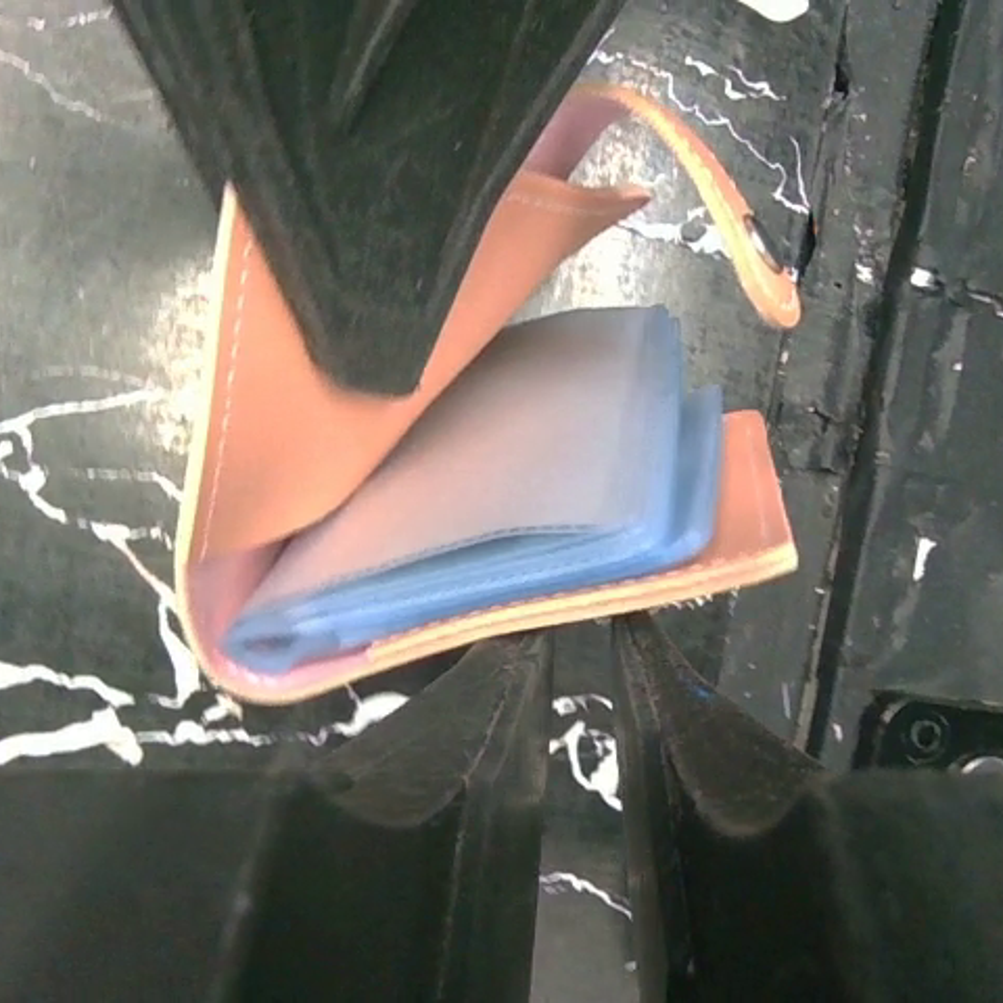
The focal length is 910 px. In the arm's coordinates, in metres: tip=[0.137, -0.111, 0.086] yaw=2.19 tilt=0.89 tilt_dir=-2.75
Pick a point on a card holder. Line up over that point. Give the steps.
Card holder: pixel (297, 444)
Where the gripper would land: (502, 577)
Gap right in the picture ≈ -0.043 m
Gap up in the picture ≈ 0.027 m
Picture right, in the arm's axes = (cos(yaw), sin(yaw)) = (cos(2.19), sin(2.19)) = (-0.580, 0.814)
Picture up, in the arm's axes = (-sin(yaw), cos(yaw)) = (-0.814, -0.580)
Move = gap right * picture right + gap up * picture up = -0.043 * (-0.580, 0.814) + 0.027 * (-0.814, -0.580) = (0.003, -0.051) m
Target = tip + move = (0.137, -0.111) + (0.003, -0.051) = (0.140, -0.162) m
Length of the move = sqrt(0.003^2 + (-0.051)^2) = 0.051 m
Lined up to begin with (within 0.02 m)? 0.051 >= 0.02, so no
